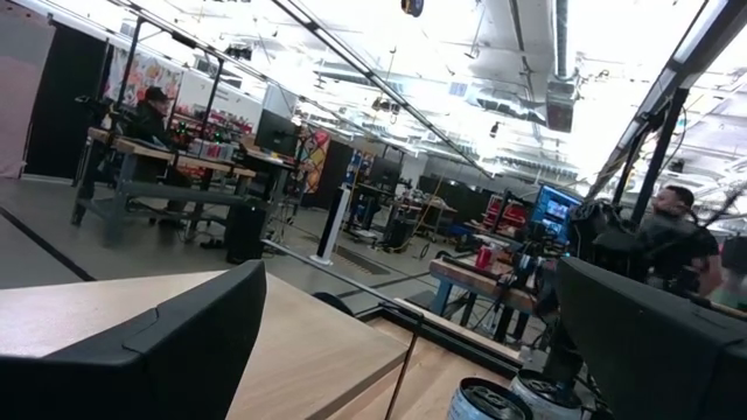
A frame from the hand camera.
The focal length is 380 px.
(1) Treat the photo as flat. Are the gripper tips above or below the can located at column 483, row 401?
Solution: Above
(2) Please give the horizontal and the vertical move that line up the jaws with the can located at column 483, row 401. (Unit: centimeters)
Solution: 6.7 cm to the right and 16.5 cm down
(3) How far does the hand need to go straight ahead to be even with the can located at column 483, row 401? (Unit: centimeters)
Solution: About 11.2 cm
